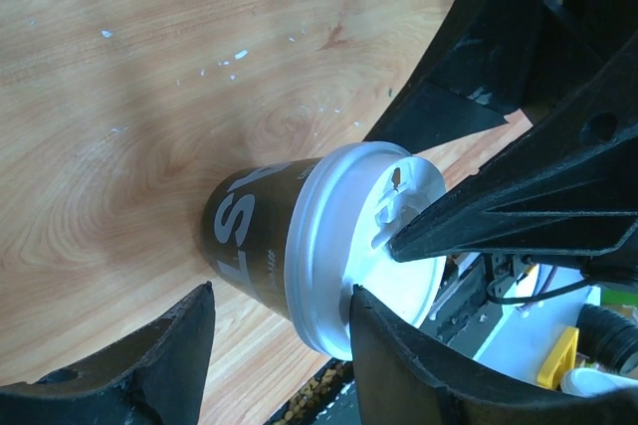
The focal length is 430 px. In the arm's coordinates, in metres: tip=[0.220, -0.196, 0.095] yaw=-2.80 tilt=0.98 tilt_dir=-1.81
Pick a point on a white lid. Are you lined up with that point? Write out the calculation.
White lid: at (352, 211)
Where the gripper would land if lowered straight down: (281, 293)
Error right in the picture ≈ 0.015 m
Error up in the picture ≈ 0.030 m
Picture right, in the arm's axes = (cos(yaw), sin(yaw)) = (cos(-2.80), sin(-2.80)) = (-0.942, -0.335)
Picture up, in the arm's axes = (-sin(yaw), cos(yaw)) = (0.335, -0.942)
Move = error right × picture right + error up × picture up = 0.015 × (-0.942, -0.335) + 0.030 × (0.335, -0.942) = (-0.004, -0.033) m
Target = tip + move = (0.220, -0.196) + (-0.004, -0.033) = (0.216, -0.229) m
Distance to move = √((-0.004)² + (-0.033)²) = 0.033 m
Lined up (within 0.02 m)? 0.033 ≥ 0.02, so no
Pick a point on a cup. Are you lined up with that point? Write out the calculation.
Cup: at (303, 218)
Where the gripper would land if lowered straight down: (281, 293)
Error right in the picture ≈ 0.002 m
Error up in the picture ≈ 0.027 m
Picture right, in the arm's axes = (cos(yaw), sin(yaw)) = (cos(-2.80), sin(-2.80)) = (-0.942, -0.335)
Picture up, in the arm's axes = (-sin(yaw), cos(yaw)) = (0.335, -0.942)
Move = error right × picture right + error up × picture up = 0.002 × (-0.942, -0.335) + 0.027 × (0.335, -0.942) = (0.007, -0.026) m
Target = tip + move = (0.220, -0.196) + (0.007, -0.026) = (0.227, -0.222) m
Distance to move = √(0.007² + (-0.026)²) = 0.027 m
Lined up (within 0.02 m)? 0.027 ≥ 0.02, so no
